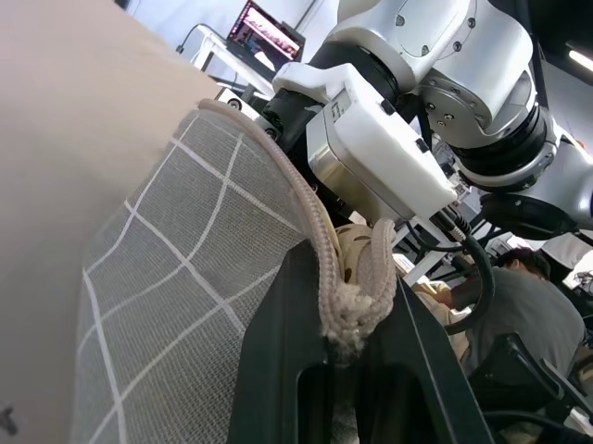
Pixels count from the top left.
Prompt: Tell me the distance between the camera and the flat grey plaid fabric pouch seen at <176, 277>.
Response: 117 mm

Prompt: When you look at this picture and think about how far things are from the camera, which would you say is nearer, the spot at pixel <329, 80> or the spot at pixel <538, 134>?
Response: the spot at pixel <329, 80>

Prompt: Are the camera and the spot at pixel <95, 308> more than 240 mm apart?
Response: nope

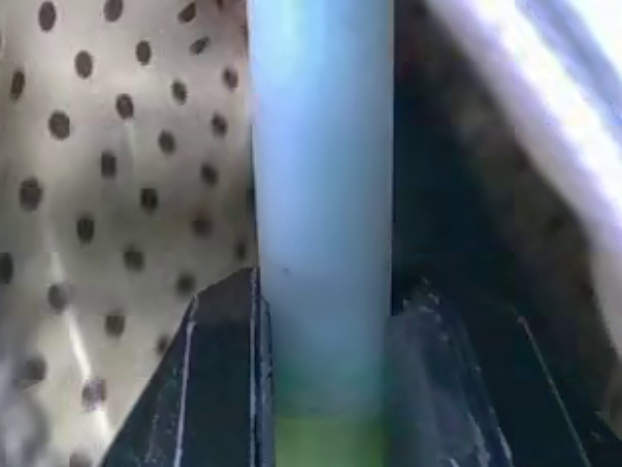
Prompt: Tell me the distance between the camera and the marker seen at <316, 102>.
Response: 78 mm

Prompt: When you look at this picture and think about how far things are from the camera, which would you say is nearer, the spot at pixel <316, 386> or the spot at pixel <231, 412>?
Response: the spot at pixel <231, 412>

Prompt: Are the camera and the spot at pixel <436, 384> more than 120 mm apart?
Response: nope

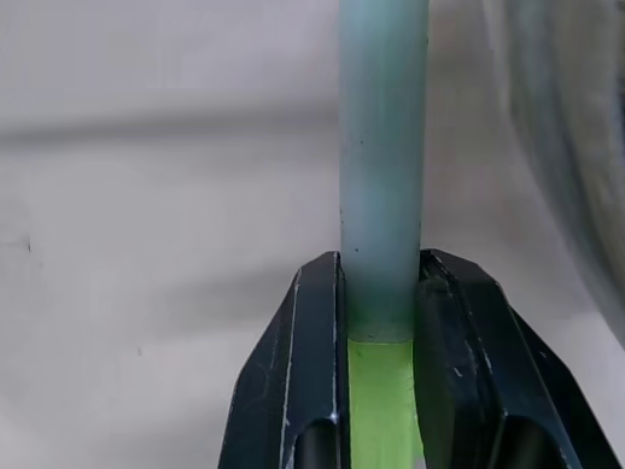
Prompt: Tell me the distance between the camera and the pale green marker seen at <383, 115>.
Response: 75 mm

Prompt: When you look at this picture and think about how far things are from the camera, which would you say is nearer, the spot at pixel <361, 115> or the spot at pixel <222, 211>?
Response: the spot at pixel <361, 115>

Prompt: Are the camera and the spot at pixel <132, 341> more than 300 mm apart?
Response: nope

